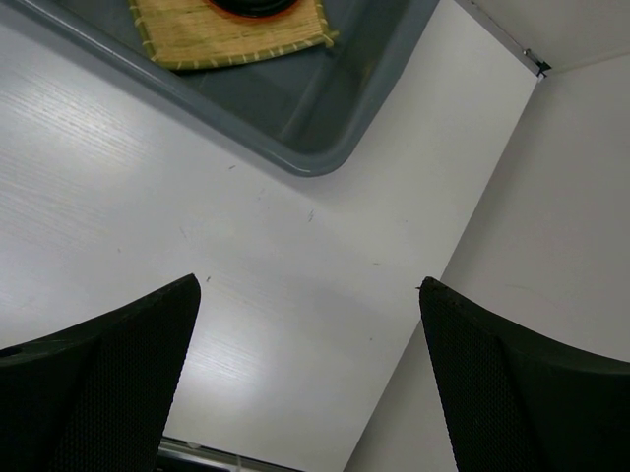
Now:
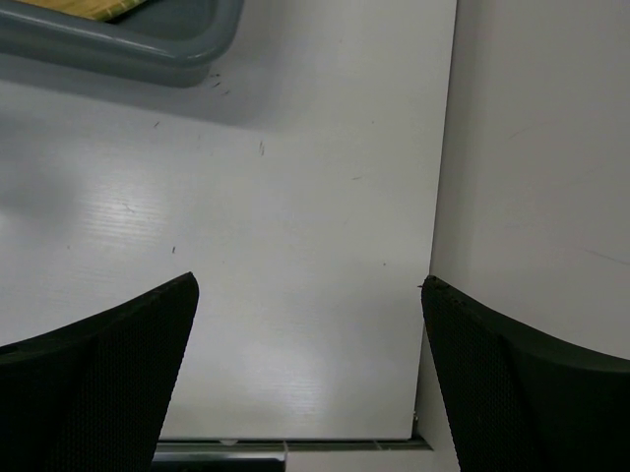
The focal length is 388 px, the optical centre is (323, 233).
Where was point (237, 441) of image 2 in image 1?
[200, 446]
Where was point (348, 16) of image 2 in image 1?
[421, 127]
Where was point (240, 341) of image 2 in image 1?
[233, 369]
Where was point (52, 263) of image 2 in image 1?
[99, 258]
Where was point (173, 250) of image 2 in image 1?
[208, 279]
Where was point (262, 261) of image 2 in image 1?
[275, 309]
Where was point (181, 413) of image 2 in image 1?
hidden
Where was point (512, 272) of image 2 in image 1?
hidden
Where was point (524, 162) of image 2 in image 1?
[509, 316]
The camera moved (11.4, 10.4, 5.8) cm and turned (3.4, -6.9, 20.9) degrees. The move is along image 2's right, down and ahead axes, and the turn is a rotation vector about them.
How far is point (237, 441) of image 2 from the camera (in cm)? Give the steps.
Same point in image 1: (200, 446)
Lens distortion: small
Without the rotation = (200, 446) rotated by (-3.4, 6.9, -20.9) degrees = (334, 495)
Parallax in x = 334 - 237 = 97 px
Pixels from centre = 334 - 323 = 11 px
Depth = (focal length * move right - pixels from centre * move ahead) / parallax = (388 * 11.4 - 11 * 5.8) / 97 = (4423.2 - 63.8) / 97 = 4359.4 / 97 = 44.9 cm
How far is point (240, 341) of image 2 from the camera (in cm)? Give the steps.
Same point in image 1: (233, 369)
Lens distortion: small
Without the rotation = (233, 369) rotated by (-3.4, 6.9, -20.9) degrees = (337, 408)
Parallax in x = 337 - 240 = 97 px
Pixels from centre = 337 - 323 = 14 px
Depth = (focal length * move right - pixels from centre * move ahead) / parallax = (388 * 11.4 - 14 * 5.8) / 97 = (4423.2 - 81.2) / 97 = 4342 / 97 = 44.8 cm
